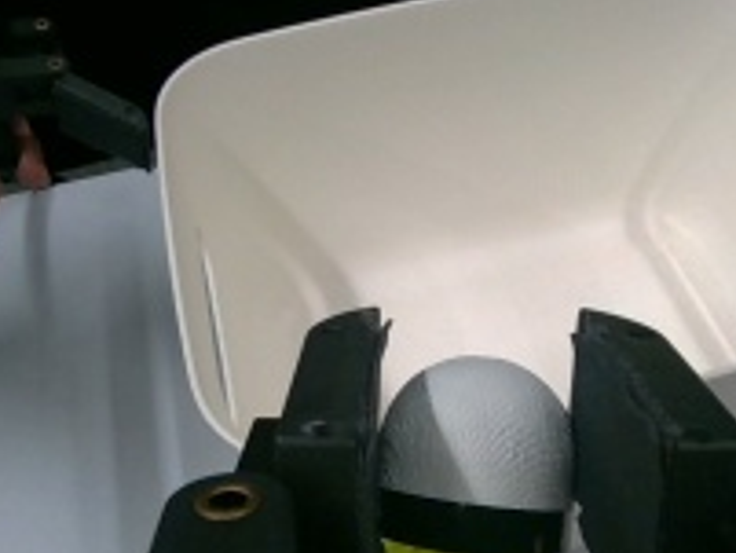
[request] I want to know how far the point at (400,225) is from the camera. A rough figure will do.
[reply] Estimated at 16 in.
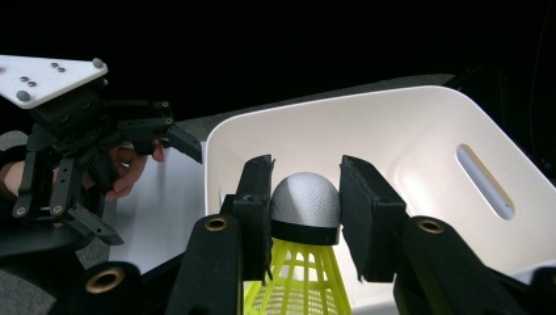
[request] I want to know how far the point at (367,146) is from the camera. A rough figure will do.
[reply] Estimated at 14 in.
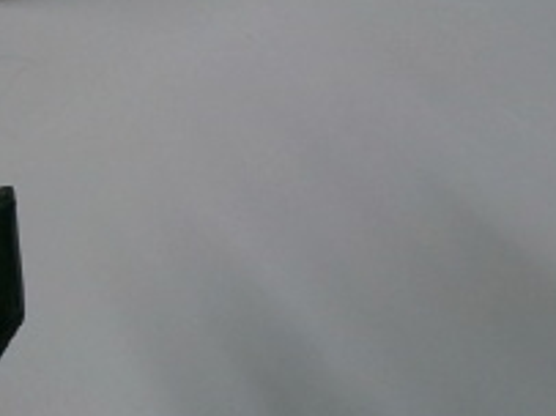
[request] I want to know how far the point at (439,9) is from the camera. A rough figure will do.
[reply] Estimated at 11 in.
